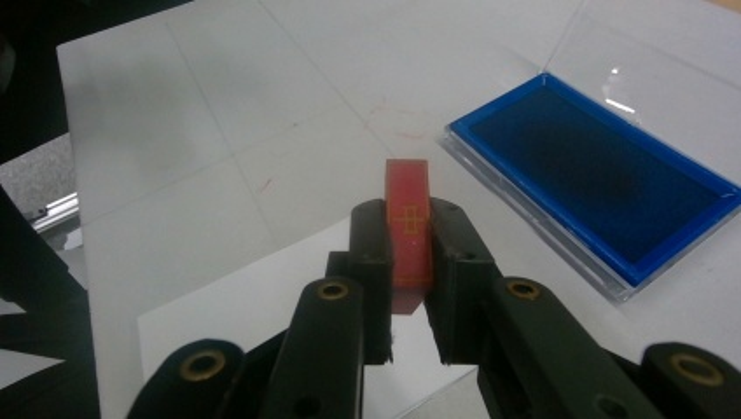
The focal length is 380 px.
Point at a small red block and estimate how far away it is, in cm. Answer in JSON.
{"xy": [409, 224], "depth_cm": 9.4}
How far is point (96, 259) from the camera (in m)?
0.231
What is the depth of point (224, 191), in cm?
25.1
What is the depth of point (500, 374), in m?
0.067
